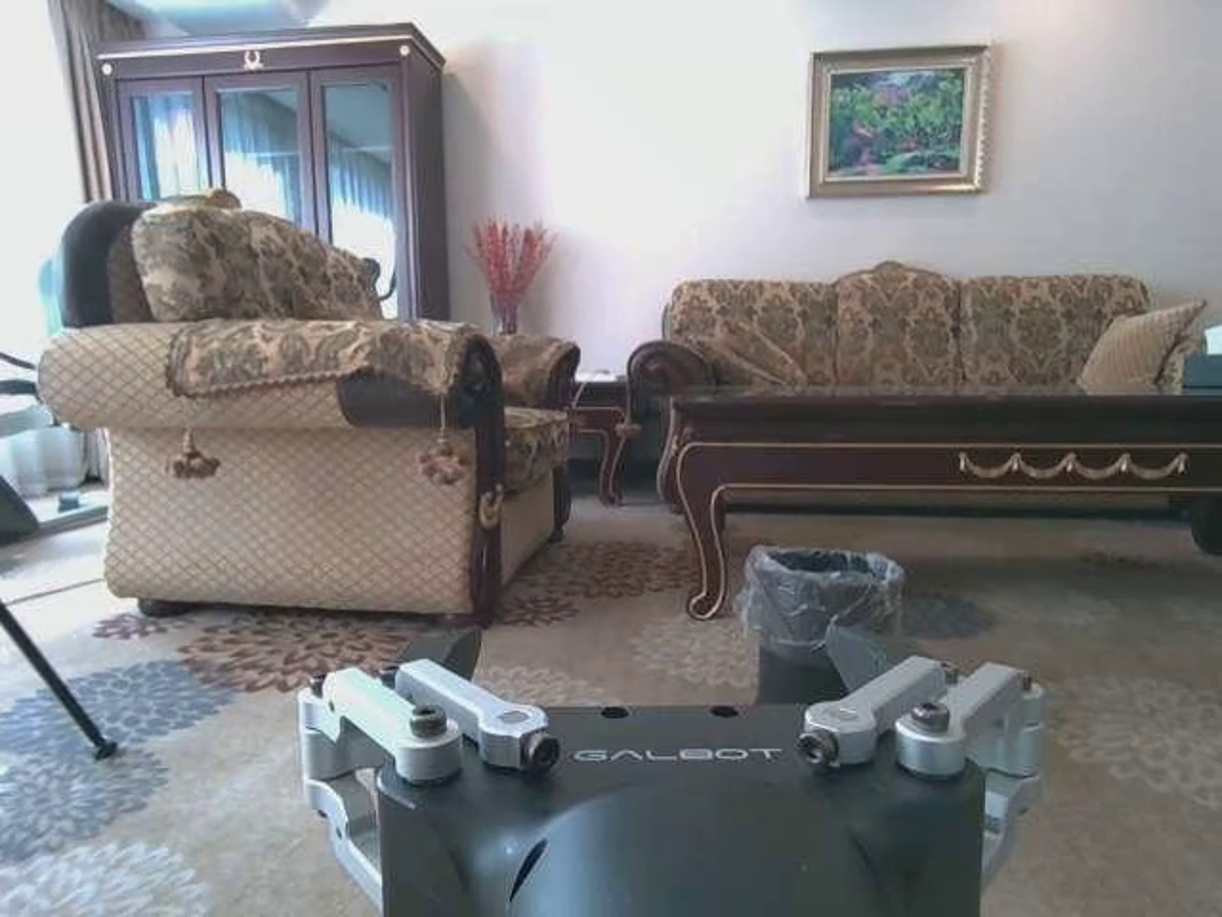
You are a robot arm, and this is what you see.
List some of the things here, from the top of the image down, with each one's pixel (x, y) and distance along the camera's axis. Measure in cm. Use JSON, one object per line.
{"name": "curtain", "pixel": [79, 27], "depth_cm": 350.8}
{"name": "framed painting", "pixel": [909, 119], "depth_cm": 345.0}
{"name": "dark wooden cabinet", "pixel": [337, 134], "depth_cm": 343.9}
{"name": "beige cushion", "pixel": [191, 262], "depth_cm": 160.0}
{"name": "beige patterned sofa", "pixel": [890, 323], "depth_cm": 330.1}
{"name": "beige cushion", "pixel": [1131, 350], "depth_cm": 286.2}
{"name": "wooden side table", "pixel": [600, 407], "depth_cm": 298.6}
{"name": "beige cushion", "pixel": [537, 440], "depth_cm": 188.4}
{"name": "dark wooden coffee table", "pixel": [741, 444], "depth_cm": 165.6}
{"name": "beige patterned sofa", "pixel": [363, 461], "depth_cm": 163.0}
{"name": "trash can", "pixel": [791, 598], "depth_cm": 114.1}

